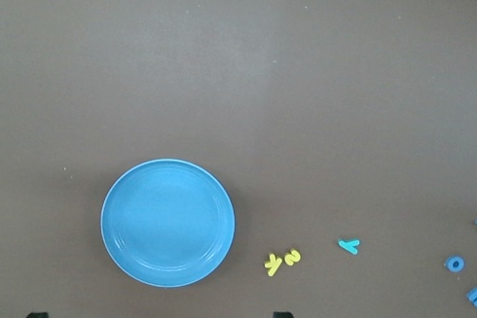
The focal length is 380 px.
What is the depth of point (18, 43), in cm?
53.2
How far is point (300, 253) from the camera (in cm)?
59.3
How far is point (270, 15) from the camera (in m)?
0.527
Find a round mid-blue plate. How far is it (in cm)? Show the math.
Position in the image: (166, 215)
Opposite edges: (101, 223), (234, 223)
Apparent size = 234 − 101 = 133 px
Real size ≈ 19.6 cm
Distance from the camera = focal length × real size ÷ apparent size = 380 × 19.6 ÷ 133 = 56.0 cm
